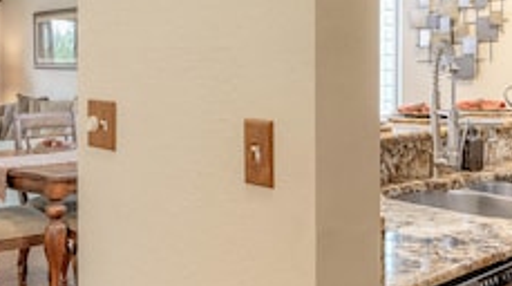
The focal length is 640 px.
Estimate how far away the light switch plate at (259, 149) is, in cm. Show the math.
Edges: (258, 118), (259, 187)
Real size ~ 11.1 cm
Size in pixels = sqrt((259 - 258)**2 + (187 - 118)**2) = 69 px
Depth = focal length * real size / size in pixels = 640 * 11.1 / 69 = 103.0 cm
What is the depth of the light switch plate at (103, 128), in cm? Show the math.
Edges: (102, 99), (101, 150)
Real size ~ 11.4 cm
Size in pixels = sqrt((102 - 101)**2 + (150 - 99)**2) = 51 px
Depth = focal length * real size / size in pixels = 640 * 11.4 / 51 = 143.1 cm
